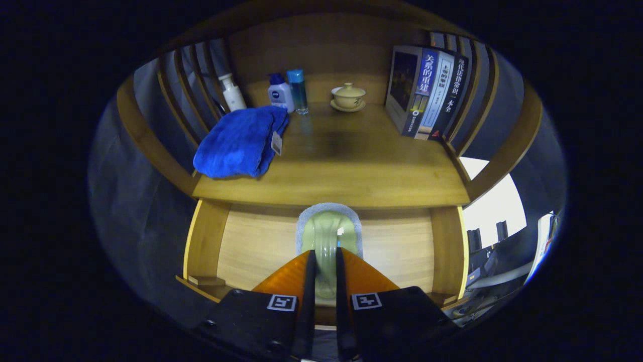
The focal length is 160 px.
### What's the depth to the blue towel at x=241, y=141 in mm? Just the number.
256

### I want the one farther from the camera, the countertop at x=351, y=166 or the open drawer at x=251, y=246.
open drawer

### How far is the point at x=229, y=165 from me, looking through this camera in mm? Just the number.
248

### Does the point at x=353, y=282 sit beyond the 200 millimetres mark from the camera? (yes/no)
no

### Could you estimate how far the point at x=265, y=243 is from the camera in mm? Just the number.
337

